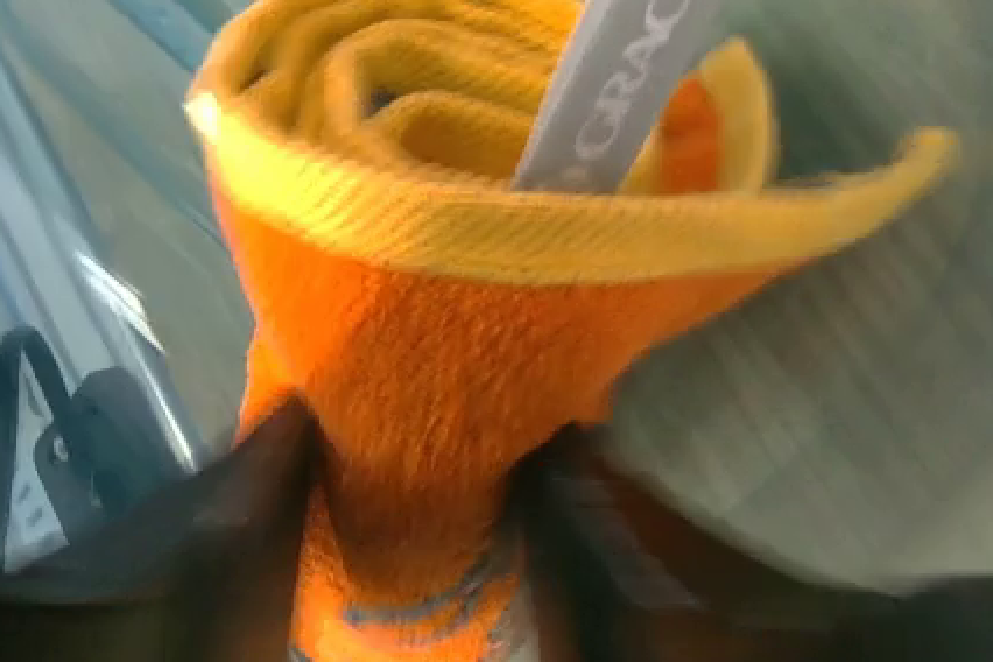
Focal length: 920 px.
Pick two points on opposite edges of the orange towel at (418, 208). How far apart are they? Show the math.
Actual size ≈ 6.0 cm
Edge pixels: (222, 33), (611, 381)
Size in the image = √((611 - 222)² + (381 - 33)²) = 522 px
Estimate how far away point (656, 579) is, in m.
0.070
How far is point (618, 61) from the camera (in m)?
0.088
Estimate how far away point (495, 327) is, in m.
0.091
